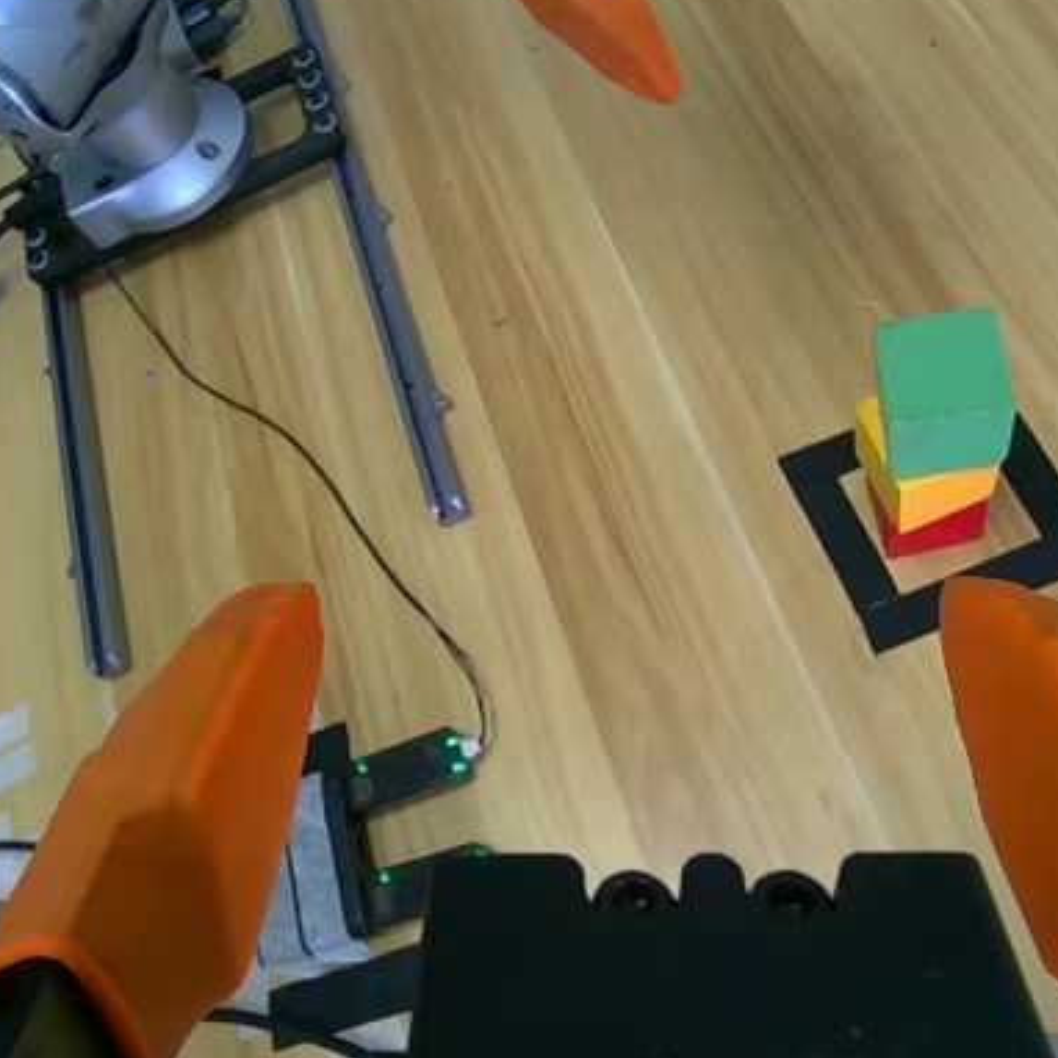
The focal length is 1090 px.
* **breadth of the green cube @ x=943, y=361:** 0.041 meters.
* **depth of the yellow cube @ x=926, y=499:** 0.397 meters.
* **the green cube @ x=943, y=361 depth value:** 0.358 meters.
